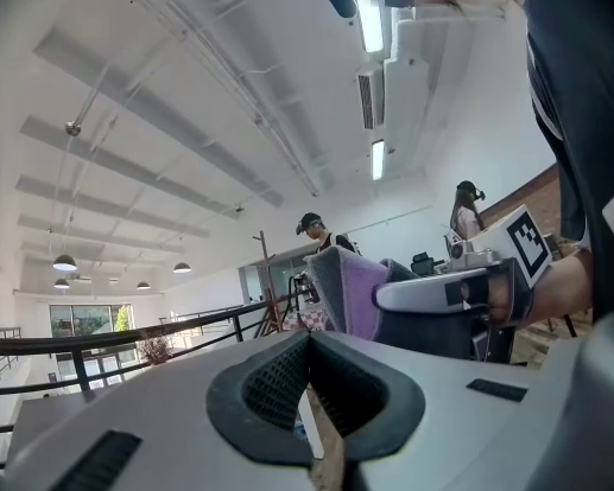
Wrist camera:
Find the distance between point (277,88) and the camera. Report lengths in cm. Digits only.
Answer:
193.5
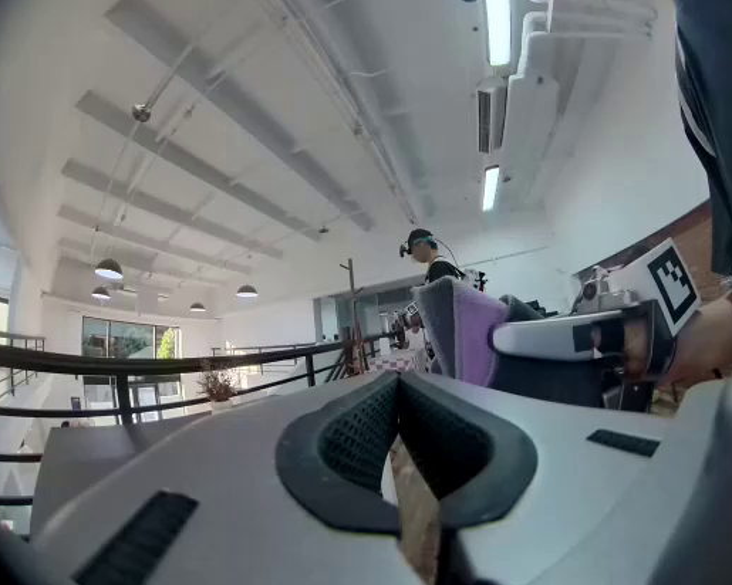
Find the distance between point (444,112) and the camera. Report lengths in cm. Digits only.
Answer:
203.9
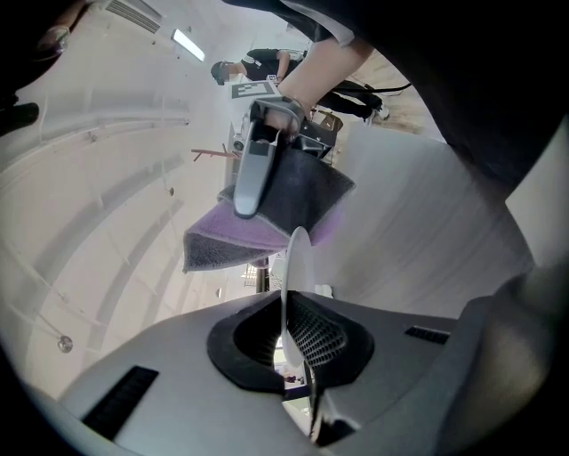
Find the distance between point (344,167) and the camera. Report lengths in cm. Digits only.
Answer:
56.2
